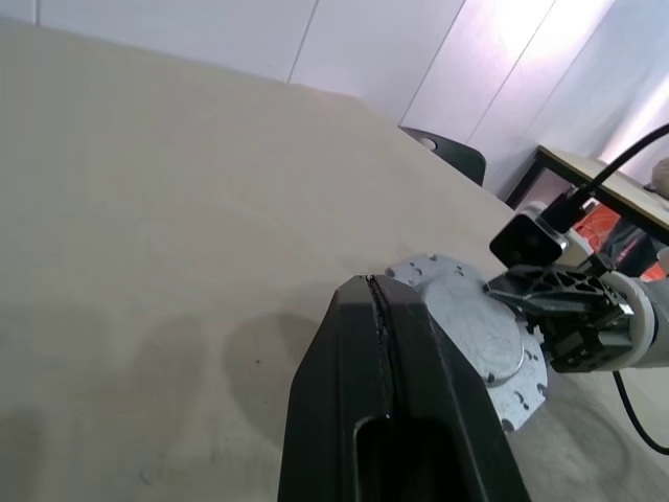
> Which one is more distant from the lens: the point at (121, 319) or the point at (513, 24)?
point at (513, 24)
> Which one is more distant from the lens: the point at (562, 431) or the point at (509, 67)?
point at (509, 67)
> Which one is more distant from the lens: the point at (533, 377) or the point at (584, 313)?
point at (584, 313)
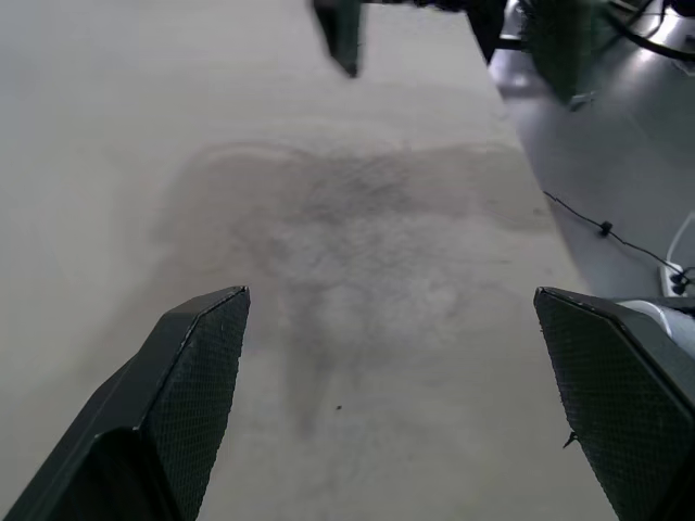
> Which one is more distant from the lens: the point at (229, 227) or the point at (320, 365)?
point at (229, 227)
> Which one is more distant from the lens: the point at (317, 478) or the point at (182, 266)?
point at (182, 266)
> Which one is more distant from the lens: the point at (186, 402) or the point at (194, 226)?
point at (194, 226)
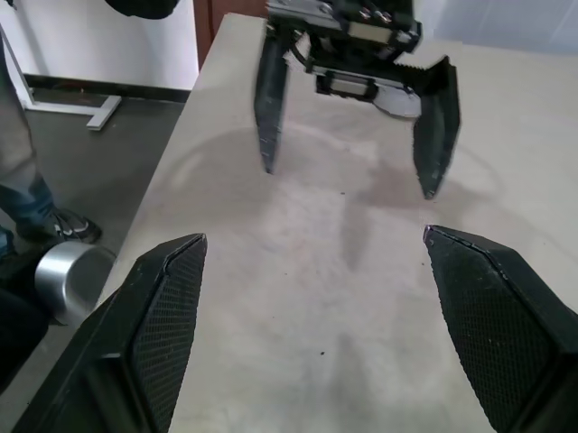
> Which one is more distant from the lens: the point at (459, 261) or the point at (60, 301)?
point at (60, 301)
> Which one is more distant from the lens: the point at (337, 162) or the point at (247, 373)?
point at (337, 162)
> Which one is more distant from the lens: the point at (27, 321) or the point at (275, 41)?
point at (27, 321)
